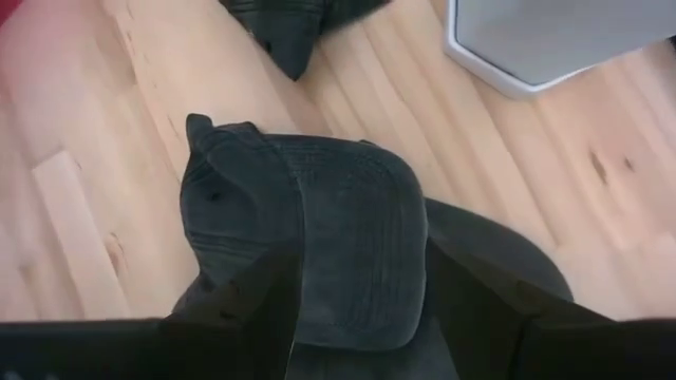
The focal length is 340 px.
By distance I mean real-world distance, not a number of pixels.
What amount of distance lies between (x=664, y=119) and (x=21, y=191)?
0.552 metres

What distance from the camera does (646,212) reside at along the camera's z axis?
0.251 metres

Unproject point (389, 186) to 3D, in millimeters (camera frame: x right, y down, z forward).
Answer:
(34, -4, 217)

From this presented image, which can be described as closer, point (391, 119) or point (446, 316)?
point (446, 316)

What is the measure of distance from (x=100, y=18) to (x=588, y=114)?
1.412ft

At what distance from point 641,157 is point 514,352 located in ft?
0.910

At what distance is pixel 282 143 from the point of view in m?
0.237

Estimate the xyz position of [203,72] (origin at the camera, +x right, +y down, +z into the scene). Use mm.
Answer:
(-117, -107, 302)

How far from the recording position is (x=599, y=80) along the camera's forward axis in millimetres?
257

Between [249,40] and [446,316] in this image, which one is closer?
[446,316]

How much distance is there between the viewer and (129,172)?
1.016ft

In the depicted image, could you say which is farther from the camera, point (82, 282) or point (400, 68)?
point (82, 282)

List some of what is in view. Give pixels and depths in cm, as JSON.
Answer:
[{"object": "dark grey hat", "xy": [307, 238], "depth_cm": 21.7}]

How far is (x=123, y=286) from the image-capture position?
1.007ft

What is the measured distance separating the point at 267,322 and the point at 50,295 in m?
0.364

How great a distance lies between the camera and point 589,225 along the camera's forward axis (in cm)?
25.6

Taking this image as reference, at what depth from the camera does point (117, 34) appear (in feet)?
1.037

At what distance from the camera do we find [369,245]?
21.3cm
